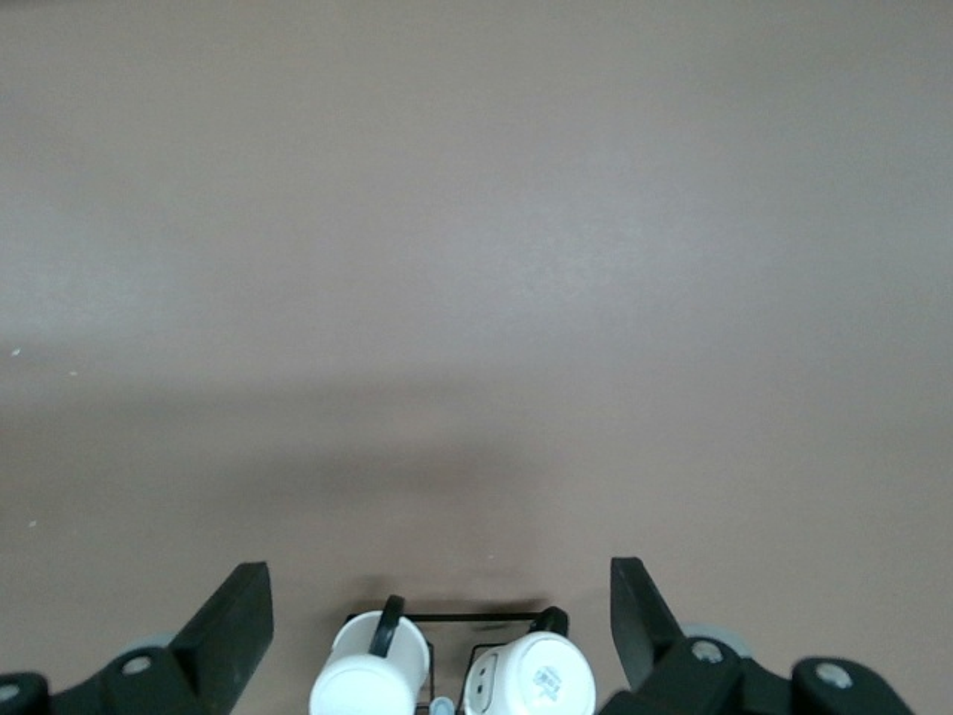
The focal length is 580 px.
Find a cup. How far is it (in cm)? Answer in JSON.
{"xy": [375, 669], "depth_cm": 47.3}
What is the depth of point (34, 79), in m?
0.579
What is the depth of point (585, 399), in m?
0.603
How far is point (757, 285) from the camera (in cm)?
58.9
